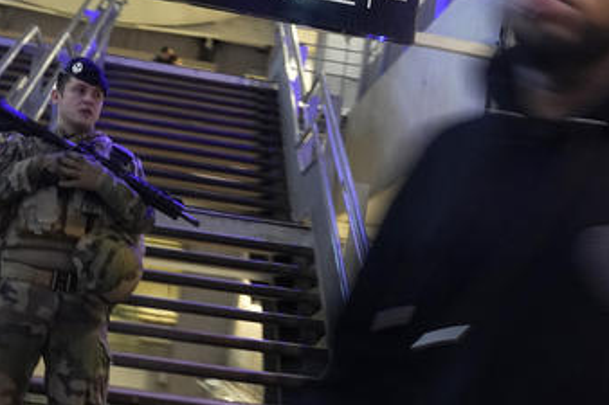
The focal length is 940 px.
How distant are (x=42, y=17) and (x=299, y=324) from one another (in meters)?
19.8

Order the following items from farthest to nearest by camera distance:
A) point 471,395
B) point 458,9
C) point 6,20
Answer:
point 6,20, point 458,9, point 471,395

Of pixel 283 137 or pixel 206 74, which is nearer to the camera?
pixel 283 137

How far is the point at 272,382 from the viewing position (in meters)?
5.37

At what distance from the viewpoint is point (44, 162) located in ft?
11.8

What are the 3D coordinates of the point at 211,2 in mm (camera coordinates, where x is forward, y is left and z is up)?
(4843, 484, 1042)

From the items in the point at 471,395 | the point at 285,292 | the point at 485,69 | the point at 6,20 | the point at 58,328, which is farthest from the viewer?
the point at 6,20

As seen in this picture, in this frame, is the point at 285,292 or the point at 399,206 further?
the point at 285,292

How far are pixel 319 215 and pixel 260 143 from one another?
272 cm

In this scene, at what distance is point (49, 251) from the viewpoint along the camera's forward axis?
3616mm

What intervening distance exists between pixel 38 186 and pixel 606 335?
3.04 m

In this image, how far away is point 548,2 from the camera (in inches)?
40.1

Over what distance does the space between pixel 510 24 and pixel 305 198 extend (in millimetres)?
6531

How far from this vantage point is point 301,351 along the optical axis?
557 centimetres

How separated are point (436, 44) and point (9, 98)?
2.54 m

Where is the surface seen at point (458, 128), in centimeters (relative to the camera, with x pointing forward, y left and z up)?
(121, -20, 9)

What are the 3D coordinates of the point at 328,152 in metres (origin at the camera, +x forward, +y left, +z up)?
(7.55, -0.19, 0.41)

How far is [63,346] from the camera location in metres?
3.58

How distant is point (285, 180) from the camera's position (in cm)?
855

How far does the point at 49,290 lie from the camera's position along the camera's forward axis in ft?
11.7

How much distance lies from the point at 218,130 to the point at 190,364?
4232 mm

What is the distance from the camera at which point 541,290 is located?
95 centimetres

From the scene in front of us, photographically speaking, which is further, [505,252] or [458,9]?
[458,9]
